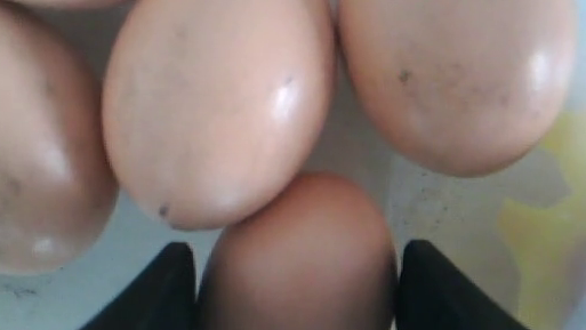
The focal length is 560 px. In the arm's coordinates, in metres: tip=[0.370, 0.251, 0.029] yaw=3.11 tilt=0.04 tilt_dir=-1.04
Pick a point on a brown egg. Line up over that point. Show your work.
Brown egg: pixel (458, 23)
Where the gripper would land: (300, 283)
Gap right in the image ~ 0.025 m
Gap up in the image ~ 0.057 m
Image right, in the arm's axes = (cos(yaw), sin(yaw)) = (cos(3.11), sin(3.11)) = (-1.000, 0.032)
Image up, in the arm's axes = (-sin(yaw), cos(yaw)) = (-0.032, -1.000)
Move = gap right * image right + gap up * image up = 0.025 * (-1.000, 0.032) + 0.057 * (-0.032, -1.000) = (-0.027, -0.056) m
Target = tip + move = (0.370, 0.251) + (-0.027, -0.056) = (0.343, 0.195) m
Length of the move = sqrt((-0.027)**2 + (-0.056)**2) = 0.062 m
Lined up already (within 0.02 m)? 0.062 >= 0.02, so no
